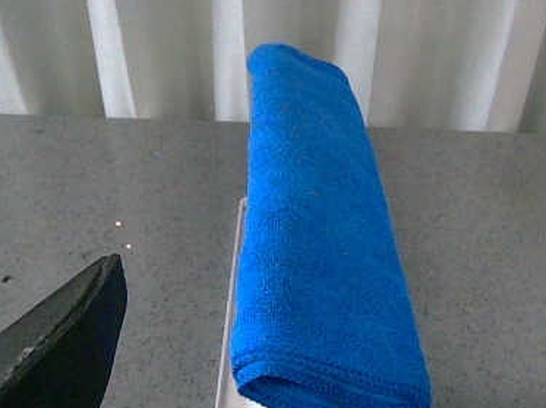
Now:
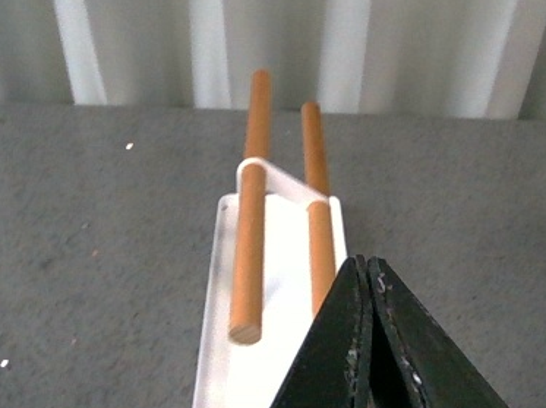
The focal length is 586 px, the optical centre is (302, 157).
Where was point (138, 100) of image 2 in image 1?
[164, 113]
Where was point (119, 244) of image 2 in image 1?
[150, 239]
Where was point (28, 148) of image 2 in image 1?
[65, 155]
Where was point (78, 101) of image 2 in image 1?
[109, 114]
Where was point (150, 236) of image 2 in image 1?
[177, 232]
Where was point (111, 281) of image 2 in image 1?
[144, 270]
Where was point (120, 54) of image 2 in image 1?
[149, 71]
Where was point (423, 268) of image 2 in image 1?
[426, 262]
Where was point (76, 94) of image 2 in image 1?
[108, 108]
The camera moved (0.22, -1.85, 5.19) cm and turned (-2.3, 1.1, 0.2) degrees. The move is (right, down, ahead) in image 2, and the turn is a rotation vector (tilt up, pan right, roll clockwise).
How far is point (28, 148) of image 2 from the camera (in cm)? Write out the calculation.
Match in image 1: (65, 155)
Lens distortion: small
Corrected for the turn = (65, 155) rotated by (2.3, -1.1, -0.2) degrees = (52, 132)
Shift in x = 52 - 28 = 24 px
Pixels from centre = 52 - 302 = -250 px
Depth = (focal length * move right - pixels from centre * move ahead) / shift = (586 * 0.22 - (-250) * 5.19) / 24 = (128.92 - (-1297.5)) / 24 = 1426.42 / 24 = 59.4 cm
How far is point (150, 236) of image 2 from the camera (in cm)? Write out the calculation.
Match in image 1: (177, 232)
Lens distortion: small
Corrected for the turn = (177, 232) rotated by (2.3, -1.1, -0.2) degrees = (166, 209)
Shift in y = 209 - 236 = -27 px
Pixels from centre = 209 - 157 = 52 px
Depth = (focal length * move down - pixels from centre * move ahead) / shift = (586 * (-1.85) - 52 * 5.19) / (-27) = (-1084.1 - 269.88) / (-27) = -1353.98 / (-27) = 50.1 cm
